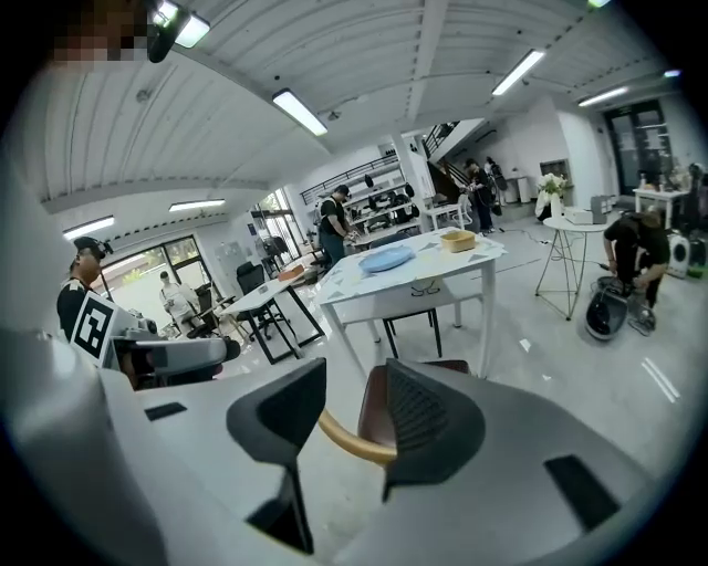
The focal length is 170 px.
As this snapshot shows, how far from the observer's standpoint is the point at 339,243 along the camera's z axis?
257.0 centimetres

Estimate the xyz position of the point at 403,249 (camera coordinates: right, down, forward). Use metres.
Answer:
(0.217, -0.140, 0.733)

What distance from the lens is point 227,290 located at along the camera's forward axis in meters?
3.908

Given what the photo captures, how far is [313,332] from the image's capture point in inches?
74.43

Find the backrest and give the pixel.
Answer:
(349, 443)

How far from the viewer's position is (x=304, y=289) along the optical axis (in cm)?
366.9

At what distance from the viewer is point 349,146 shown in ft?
10.423

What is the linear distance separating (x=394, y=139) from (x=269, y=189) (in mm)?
3210

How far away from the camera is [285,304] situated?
10.203 feet

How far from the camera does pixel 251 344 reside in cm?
213.6

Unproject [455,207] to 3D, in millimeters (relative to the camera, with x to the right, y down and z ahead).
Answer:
(1760, -1284, 2546)

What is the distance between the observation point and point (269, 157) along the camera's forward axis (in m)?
2.592

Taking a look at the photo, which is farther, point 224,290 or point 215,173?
point 224,290

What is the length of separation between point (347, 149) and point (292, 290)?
3507 mm

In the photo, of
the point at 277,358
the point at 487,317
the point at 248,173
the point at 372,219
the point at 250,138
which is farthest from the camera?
the point at 372,219

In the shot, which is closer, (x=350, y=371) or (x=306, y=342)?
(x=350, y=371)

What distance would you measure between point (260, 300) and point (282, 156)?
10.427 feet

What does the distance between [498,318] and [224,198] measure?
5.109 m
